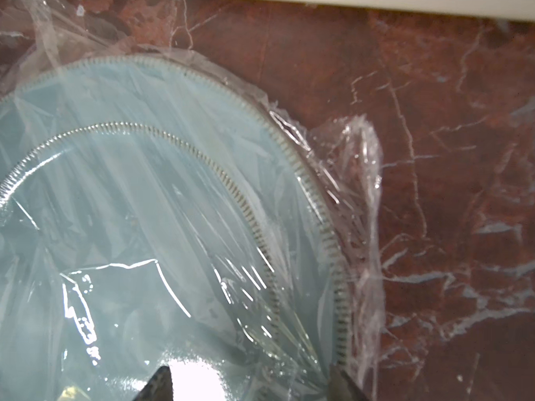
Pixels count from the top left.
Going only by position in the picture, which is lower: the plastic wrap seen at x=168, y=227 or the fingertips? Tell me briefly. In the picture, the fingertips appear lower than the plastic wrap seen at x=168, y=227.
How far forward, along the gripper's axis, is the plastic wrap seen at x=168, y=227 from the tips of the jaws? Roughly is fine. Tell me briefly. 5 cm more.
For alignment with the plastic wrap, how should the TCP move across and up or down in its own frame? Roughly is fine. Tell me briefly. 4 cm to the left and 3 cm up, roughly.
